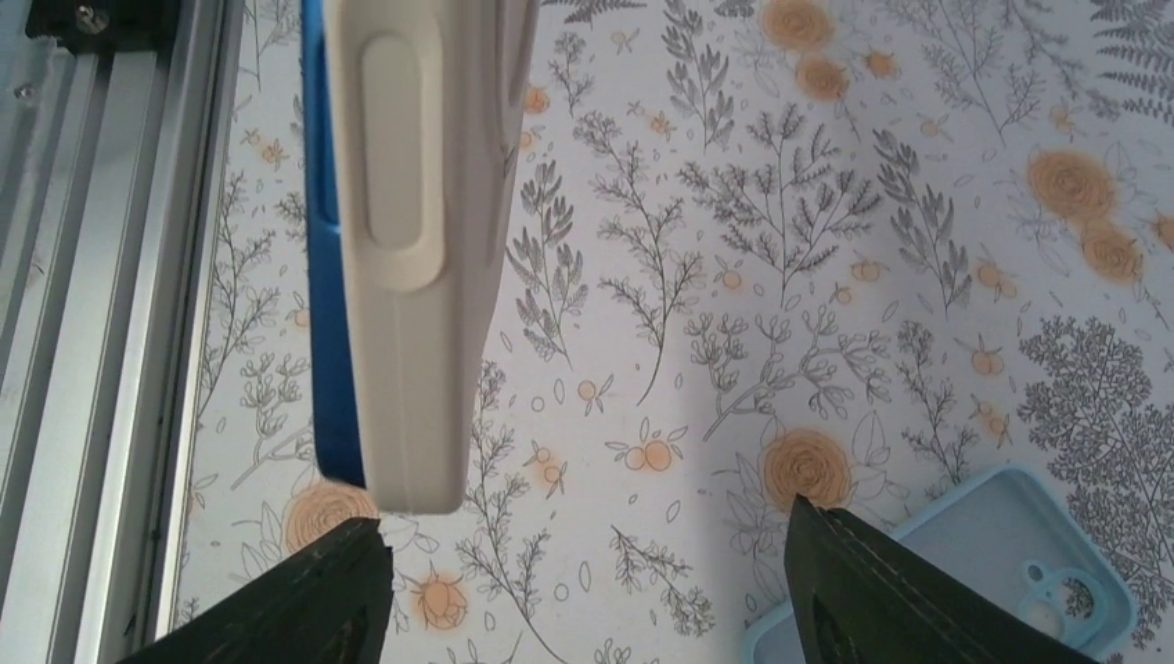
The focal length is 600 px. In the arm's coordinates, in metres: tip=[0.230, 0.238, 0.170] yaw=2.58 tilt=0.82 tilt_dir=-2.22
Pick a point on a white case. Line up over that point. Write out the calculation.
White case: at (425, 56)
Spot straight below the gripper: (570, 561)
Gap right in the picture ~ -0.020 m
Gap up in the picture ~ 0.037 m
Picture right, in the arm's axes = (cos(yaw), sin(yaw)) = (cos(2.58), sin(2.58)) = (-0.846, 0.533)
Picture up, in the arm's axes = (-sin(yaw), cos(yaw)) = (-0.533, -0.846)
Move = gap right * picture right + gap up * picture up = -0.020 * (-0.846, 0.533) + 0.037 * (-0.533, -0.846) = (-0.003, -0.042) m
New position = tip + move = (0.230, 0.238) + (-0.003, -0.042) = (0.227, 0.196) m
Length of the move = sqrt((-0.003)**2 + (-0.042)**2) = 0.042 m
Lined up already (within 0.02 m)? 0.042 >= 0.02, so no
